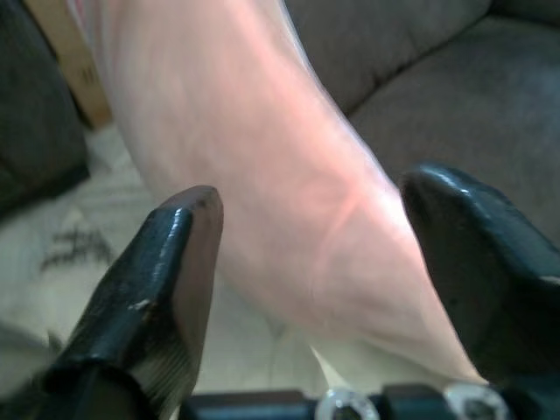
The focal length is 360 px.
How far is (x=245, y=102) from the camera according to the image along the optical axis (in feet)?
0.71

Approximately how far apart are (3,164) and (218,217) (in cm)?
96.0

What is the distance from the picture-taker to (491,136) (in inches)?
18.02

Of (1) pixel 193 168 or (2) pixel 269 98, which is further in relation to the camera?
(1) pixel 193 168

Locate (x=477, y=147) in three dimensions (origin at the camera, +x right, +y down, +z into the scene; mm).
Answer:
(257, -74, 453)

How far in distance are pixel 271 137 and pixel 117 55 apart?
5.14 inches

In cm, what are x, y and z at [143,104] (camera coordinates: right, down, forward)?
(-9.7, -7.1, 25.0)

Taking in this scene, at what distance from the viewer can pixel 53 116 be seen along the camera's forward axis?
84.3cm

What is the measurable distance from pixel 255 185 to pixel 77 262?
0.83 metres

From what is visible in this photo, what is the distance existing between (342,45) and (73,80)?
2.405 feet

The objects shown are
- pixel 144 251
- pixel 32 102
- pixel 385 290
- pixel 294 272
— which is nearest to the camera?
pixel 144 251

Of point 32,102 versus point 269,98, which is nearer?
point 269,98

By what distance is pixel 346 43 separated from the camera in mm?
465

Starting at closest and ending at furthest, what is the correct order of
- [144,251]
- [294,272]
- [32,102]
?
[144,251], [294,272], [32,102]

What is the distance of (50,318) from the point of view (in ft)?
2.58

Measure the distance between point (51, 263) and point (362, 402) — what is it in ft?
3.35

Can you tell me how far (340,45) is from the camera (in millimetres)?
462

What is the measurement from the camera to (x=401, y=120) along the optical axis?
19.82 inches

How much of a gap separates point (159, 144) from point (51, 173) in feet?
2.67

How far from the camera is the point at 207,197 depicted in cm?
8.7

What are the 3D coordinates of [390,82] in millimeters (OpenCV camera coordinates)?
(164, -178, 513)

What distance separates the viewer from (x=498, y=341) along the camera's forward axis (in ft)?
0.21

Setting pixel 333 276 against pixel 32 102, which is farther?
pixel 32 102
